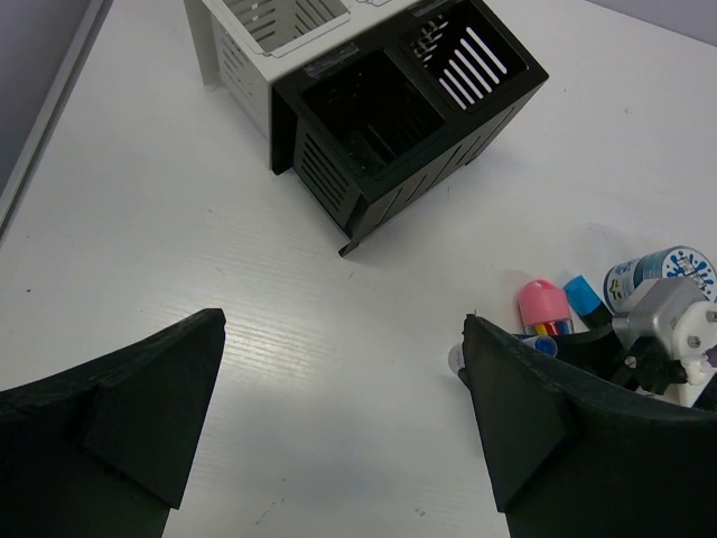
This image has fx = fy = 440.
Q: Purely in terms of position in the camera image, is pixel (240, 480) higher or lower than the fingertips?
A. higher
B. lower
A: B
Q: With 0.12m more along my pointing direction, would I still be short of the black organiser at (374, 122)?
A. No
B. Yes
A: B
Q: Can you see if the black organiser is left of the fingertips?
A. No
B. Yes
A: A
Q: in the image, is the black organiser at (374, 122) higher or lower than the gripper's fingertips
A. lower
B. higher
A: B
